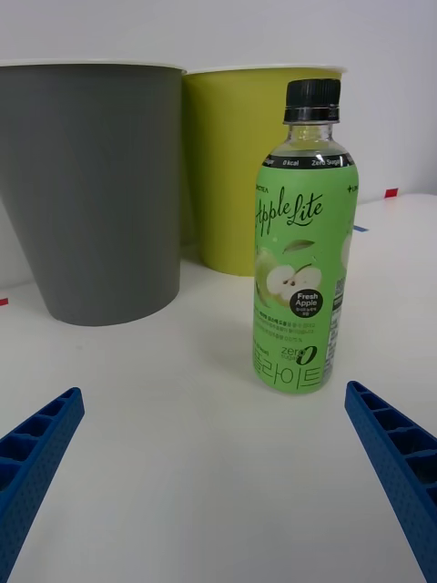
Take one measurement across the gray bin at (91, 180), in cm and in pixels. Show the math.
Physical size ~ 23.0 cm
Opposite edges: (91, 64), (91, 324)
Size in the image = 324 - 64 = 260 px
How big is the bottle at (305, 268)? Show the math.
Physical size ~ 20.1 cm
Opposite edges: (303, 392), (309, 79)
Size in the image = sqrt((309 - 303)**2 + (392 - 79)**2) = 313 px
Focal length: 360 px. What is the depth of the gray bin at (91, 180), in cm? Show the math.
Distance = focal length * physical size / size in the image = 360 * 23.0 / 260 = 31.8 cm
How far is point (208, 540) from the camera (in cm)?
17.7
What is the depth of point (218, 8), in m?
0.47
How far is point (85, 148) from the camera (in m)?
0.28
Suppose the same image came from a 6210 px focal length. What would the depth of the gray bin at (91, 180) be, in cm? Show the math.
Distance = focal length * physical size / size in the image = 6210 * 23.0 / 260 = 549.3 cm
